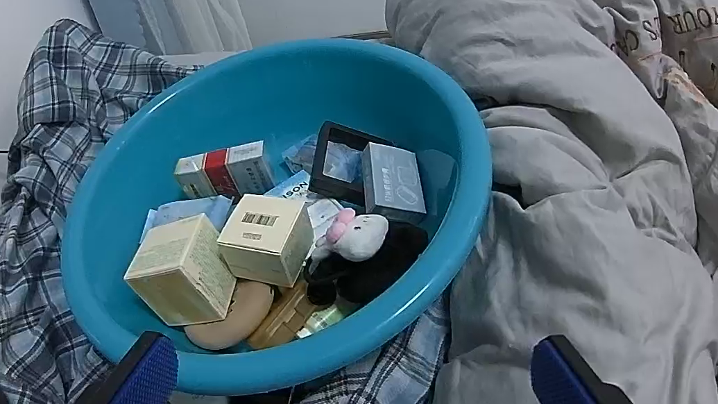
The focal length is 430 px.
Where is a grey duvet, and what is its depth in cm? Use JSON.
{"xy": [700, 199], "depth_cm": 26.4}
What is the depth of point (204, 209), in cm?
36.2
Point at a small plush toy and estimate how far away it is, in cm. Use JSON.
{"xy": [365, 253], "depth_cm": 25.7}
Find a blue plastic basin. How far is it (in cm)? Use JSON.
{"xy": [276, 93], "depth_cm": 43.0}
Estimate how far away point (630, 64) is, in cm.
33.1
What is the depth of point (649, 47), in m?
0.315
